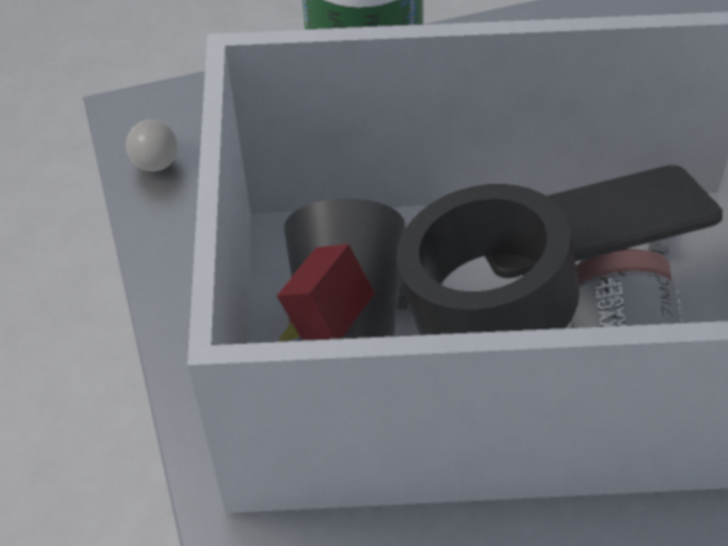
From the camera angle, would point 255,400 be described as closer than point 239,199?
Yes

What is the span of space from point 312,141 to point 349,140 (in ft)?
0.087

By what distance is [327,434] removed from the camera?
0.705 meters

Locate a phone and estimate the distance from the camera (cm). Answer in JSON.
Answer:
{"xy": [625, 215], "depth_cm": 78.7}

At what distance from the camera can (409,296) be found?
0.716m

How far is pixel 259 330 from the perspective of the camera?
0.860m

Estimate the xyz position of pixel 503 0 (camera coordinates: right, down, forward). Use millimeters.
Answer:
(279, -544, 2441)

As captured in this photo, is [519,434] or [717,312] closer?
[519,434]

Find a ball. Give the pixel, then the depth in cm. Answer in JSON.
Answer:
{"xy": [151, 145], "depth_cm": 93.1}

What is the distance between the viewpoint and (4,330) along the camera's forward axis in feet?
6.477

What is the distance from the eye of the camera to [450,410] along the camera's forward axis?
69.0 cm

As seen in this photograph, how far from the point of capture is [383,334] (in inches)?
29.58

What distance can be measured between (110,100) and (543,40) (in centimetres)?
38.8

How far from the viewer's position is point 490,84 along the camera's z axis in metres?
0.832

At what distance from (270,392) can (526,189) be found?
0.201m

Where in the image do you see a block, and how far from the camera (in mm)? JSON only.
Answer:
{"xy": [326, 294], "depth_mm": 697}

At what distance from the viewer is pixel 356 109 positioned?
84.5 cm

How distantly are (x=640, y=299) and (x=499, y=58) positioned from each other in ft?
0.618

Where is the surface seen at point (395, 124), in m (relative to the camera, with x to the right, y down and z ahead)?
(0.022, -0.104, 0.859)
